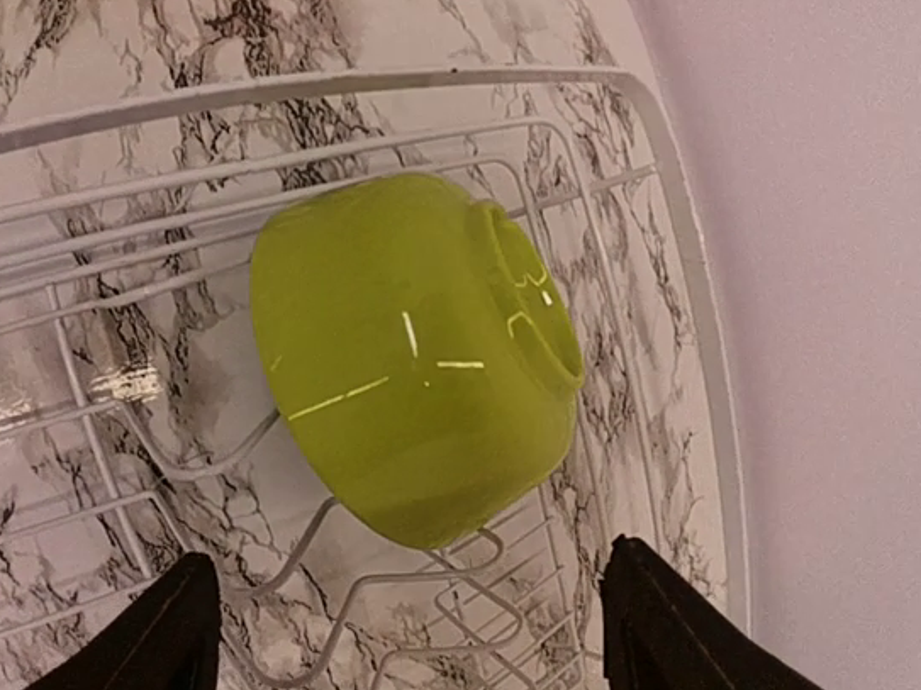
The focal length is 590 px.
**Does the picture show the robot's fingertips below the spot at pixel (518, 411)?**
yes

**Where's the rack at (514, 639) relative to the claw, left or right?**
right

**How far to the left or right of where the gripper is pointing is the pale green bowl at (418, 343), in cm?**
right 0.3

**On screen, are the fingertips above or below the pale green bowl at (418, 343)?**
below

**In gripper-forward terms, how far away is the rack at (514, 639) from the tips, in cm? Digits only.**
9.8

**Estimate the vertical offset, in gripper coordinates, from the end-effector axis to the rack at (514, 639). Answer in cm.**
down 19.7

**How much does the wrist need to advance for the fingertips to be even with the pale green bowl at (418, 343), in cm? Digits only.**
4.6

